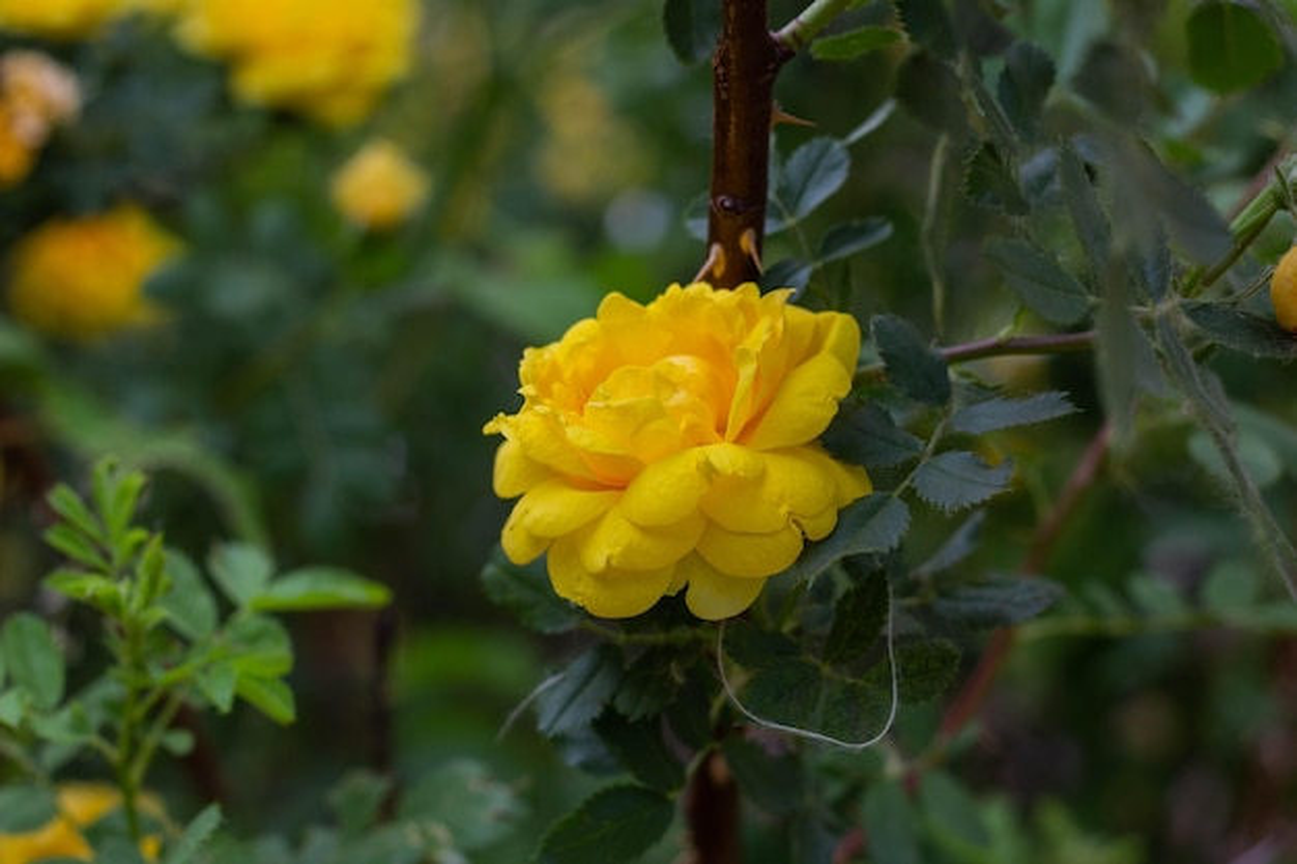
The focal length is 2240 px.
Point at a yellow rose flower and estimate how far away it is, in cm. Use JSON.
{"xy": [676, 450], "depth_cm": 31.6}
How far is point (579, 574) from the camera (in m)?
0.32
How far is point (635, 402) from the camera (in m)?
0.31
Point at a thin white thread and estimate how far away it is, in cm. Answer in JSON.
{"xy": [809, 732], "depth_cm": 32.1}
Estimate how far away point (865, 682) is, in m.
0.33
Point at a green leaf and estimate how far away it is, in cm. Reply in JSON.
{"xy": [320, 591], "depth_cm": 39.4}
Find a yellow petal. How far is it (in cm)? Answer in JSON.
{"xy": [606, 583], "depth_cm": 31.7}
